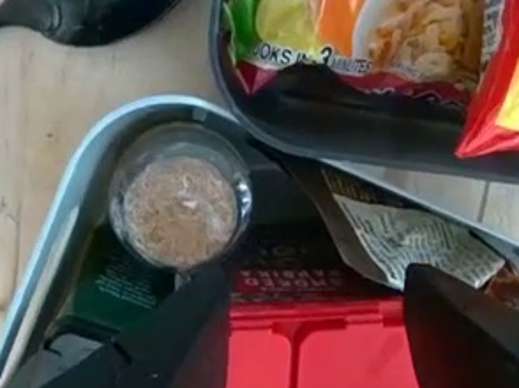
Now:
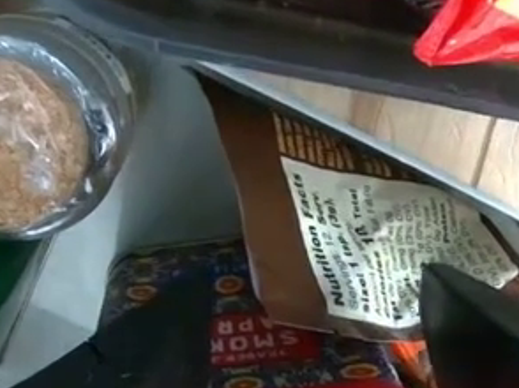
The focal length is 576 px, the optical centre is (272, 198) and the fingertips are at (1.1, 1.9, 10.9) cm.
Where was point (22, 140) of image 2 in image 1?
[200, 208]
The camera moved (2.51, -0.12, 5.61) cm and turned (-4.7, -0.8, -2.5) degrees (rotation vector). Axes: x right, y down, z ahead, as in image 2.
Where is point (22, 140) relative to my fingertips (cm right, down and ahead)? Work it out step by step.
In image 1: (200, 208)
Lens distortion: small
Without the rotation = (200, 208) rotated by (4.7, 0.8, 2.5) degrees = (209, 158)
Shift in x = 209 - 22 = 187 px
Pixels from centre = 209 - 272 = -63 px
Depth = (focal length * move right - pixels from centre * move ahead) / shift = (576 * 2.51 - (-63) * 5.61) / 187 = (1445.76 - (-353.43)) / 187 = 1799.19 / 187 = 9.6 cm
Right of the camera = (x - centre x) * depth / focal length = (22 - 272) * 9.6 / 576 = -4.2 cm
Down from the camera = (y - centre y) * depth / focal length = (140 - 198) * 9.6 / 576 = -1.0 cm
Offset = (right, down, depth) - fingertips = (-4.2, -1.0, 9.6) - (1.1, 1.9, 10.9) = (-5.3, -2.9, -1.3) cm
Would the fingertips close on that exact spot? no
